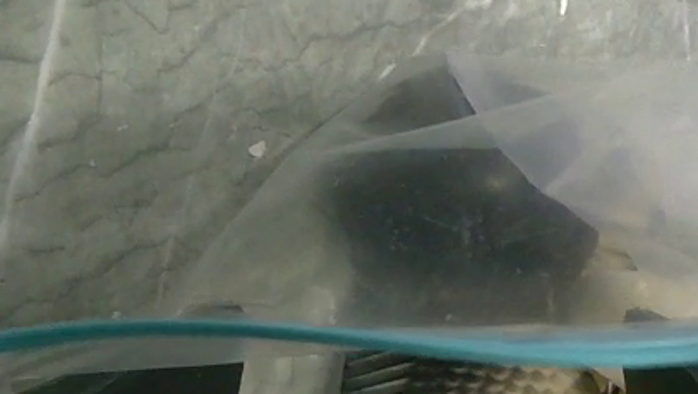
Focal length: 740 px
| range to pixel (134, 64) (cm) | 15.7 |
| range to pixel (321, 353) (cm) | 20.2 |
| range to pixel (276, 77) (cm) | 17.9 |
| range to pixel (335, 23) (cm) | 18.7 |
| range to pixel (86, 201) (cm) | 15.5 |
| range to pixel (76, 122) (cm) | 15.1 |
